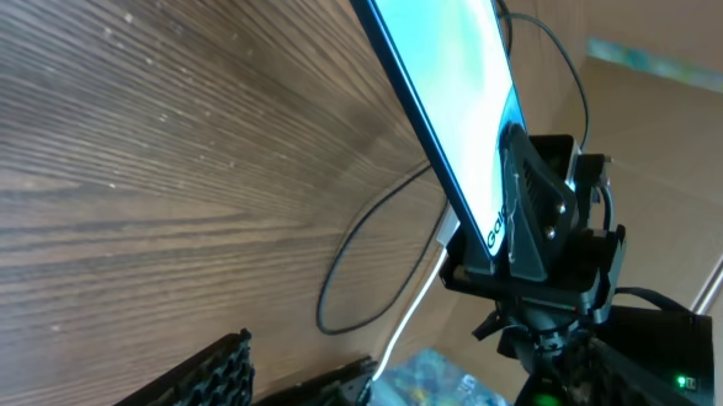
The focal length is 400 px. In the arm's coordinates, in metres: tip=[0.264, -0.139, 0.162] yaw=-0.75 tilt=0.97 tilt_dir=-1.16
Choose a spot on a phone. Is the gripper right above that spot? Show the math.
Phone: pixel (434, 30)
Where the gripper would land: (61, 112)
Error right in the picture: about 0.088 m
Error up in the picture: about 0.039 m
Picture right, in the arm's axes = (cos(yaw), sin(yaw)) = (cos(-0.75), sin(-0.75)) = (0.732, -0.682)
Picture up, in the arm's axes = (-sin(yaw), cos(yaw)) = (0.682, 0.732)
Move = error right * picture right + error up * picture up = 0.088 * (0.732, -0.682) + 0.039 * (0.682, 0.732) = (0.091, -0.031) m
Target = tip + move = (0.264, -0.139) + (0.091, -0.031) = (0.355, -0.170) m
Distance to move = sqrt(0.091^2 + (-0.031)^2) = 0.096 m
Lined up (within 0.02 m)? 0.096 >= 0.02, so no
